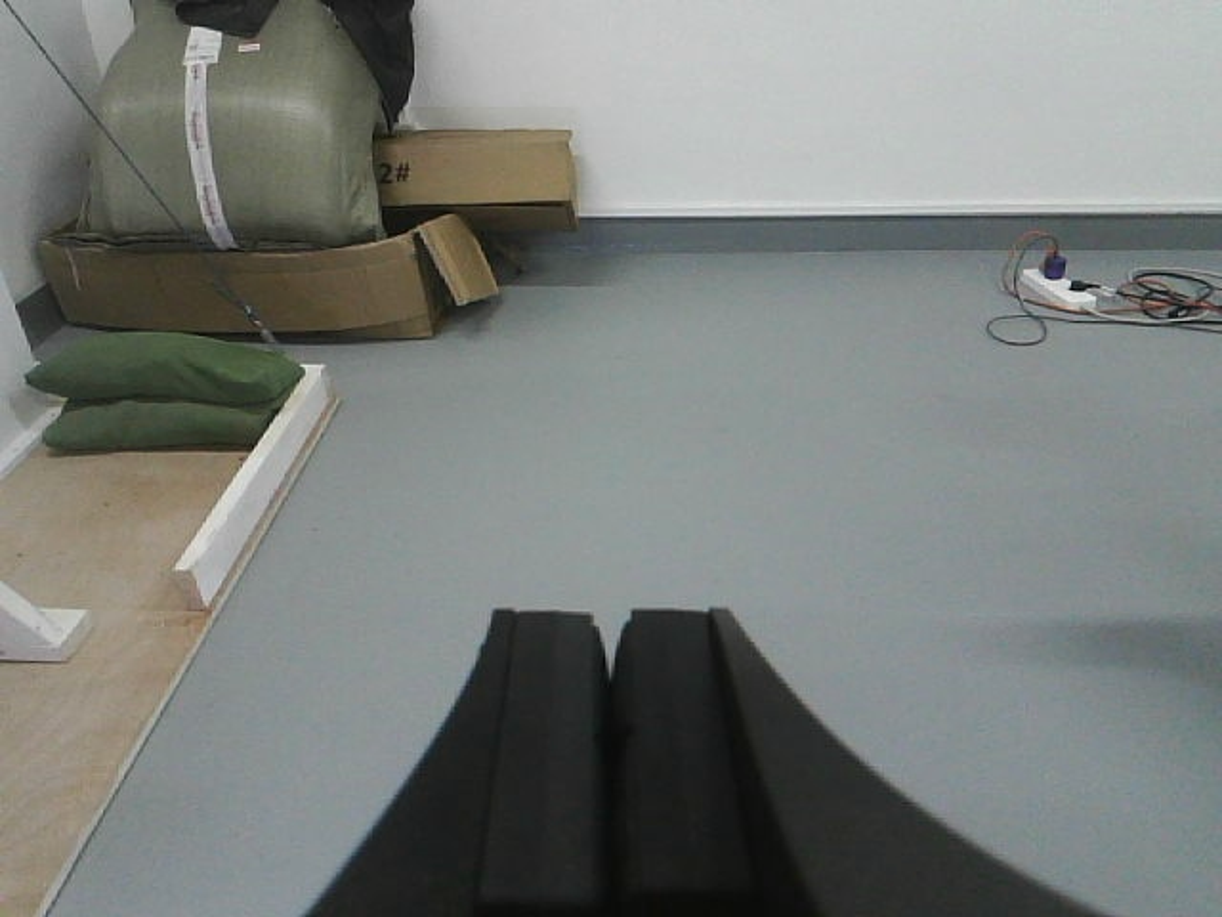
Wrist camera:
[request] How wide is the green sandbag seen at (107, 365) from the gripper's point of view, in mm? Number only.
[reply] 125
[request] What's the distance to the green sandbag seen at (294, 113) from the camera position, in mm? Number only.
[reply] 2068
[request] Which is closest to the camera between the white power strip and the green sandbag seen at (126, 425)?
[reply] green sandbag
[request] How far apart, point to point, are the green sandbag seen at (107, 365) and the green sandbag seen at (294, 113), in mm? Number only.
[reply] 681
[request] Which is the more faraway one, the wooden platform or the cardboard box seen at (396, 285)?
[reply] cardboard box
